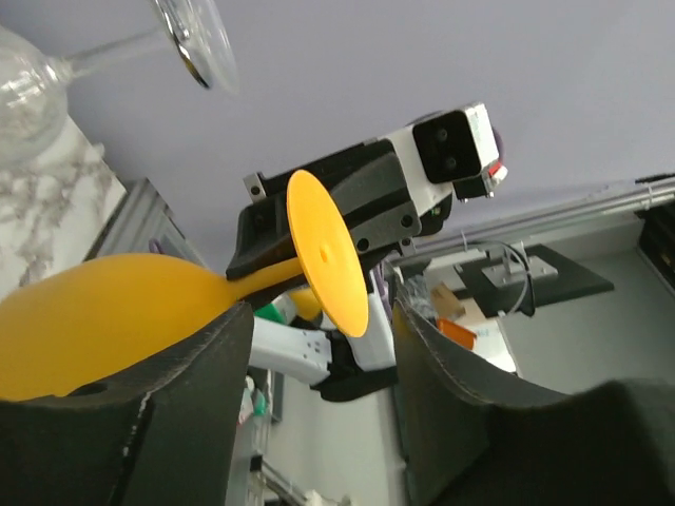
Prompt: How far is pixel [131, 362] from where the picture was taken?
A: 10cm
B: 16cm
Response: B

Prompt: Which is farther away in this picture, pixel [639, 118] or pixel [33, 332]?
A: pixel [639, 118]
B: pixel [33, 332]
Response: A

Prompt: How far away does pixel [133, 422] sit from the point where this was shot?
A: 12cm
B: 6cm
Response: B

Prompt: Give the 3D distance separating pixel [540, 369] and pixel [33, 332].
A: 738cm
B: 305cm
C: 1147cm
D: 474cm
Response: B

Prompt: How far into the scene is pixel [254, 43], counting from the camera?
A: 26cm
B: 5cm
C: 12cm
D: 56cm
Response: D

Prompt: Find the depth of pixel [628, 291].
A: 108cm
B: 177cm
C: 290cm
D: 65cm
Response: C

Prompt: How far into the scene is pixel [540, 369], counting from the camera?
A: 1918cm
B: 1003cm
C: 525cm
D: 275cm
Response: D

